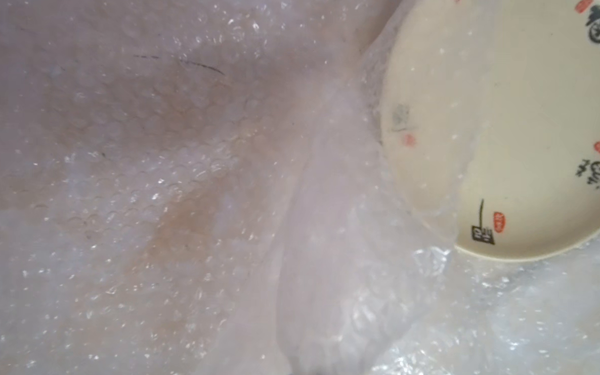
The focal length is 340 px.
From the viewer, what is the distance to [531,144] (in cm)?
18.8

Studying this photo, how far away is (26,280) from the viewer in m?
0.197

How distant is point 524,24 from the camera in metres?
0.179

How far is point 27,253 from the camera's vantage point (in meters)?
0.195

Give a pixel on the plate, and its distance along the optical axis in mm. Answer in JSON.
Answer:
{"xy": [560, 102], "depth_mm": 186}

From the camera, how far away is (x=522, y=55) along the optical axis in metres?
0.181

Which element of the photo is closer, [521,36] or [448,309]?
[521,36]

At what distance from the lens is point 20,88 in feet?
0.596

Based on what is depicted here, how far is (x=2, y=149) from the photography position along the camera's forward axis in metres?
0.186

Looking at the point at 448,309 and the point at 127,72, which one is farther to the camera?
the point at 448,309

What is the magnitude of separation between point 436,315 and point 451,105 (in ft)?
0.380

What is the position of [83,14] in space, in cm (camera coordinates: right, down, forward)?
(-10.9, -8.1, 17.7)

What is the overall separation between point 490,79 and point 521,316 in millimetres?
135

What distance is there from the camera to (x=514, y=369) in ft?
0.693

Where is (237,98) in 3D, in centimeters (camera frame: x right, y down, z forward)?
(-3.3, -4.4, 18.4)

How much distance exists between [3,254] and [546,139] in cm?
31.2

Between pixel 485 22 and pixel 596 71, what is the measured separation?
67 millimetres
